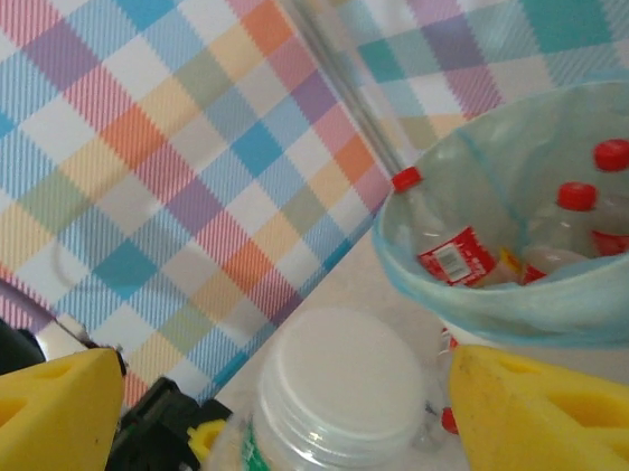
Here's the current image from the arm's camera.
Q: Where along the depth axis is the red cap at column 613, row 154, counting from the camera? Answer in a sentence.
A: The camera is 39.7cm from the red cap at column 613, row 154.
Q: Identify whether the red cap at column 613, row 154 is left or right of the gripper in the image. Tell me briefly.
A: The red cap at column 613, row 154? right.
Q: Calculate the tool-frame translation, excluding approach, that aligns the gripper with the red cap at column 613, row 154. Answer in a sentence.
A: In the end effector's frame, pointing the fingers straight at the red cap at column 613, row 154 calls for a shift of 30.4cm to the right and 6.3cm down.
